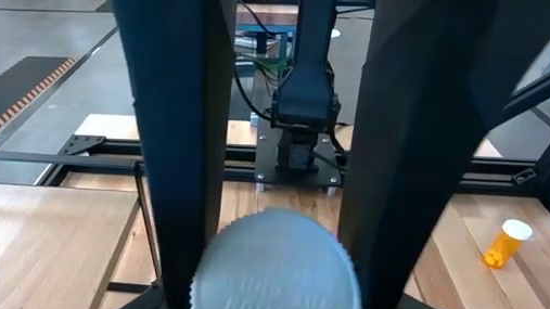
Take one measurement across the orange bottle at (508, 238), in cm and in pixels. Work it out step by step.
Physical size ~ 6.5 cm
Opposite edges: (486, 264), (523, 222)
Size in pixels = sqrt((523 - 486)**2 + (264 - 222)**2) = 56 px
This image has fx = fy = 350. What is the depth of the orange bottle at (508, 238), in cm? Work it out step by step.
Distance = focal length * physical size / size in pixels = 350 * 6.5 / 56 = 40.6 cm
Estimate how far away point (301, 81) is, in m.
0.438
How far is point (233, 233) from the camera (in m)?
0.065
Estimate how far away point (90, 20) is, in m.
3.950
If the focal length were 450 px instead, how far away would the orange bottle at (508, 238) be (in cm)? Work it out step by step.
Distance = focal length * physical size / size in pixels = 450 * 6.5 / 56 = 52.2 cm
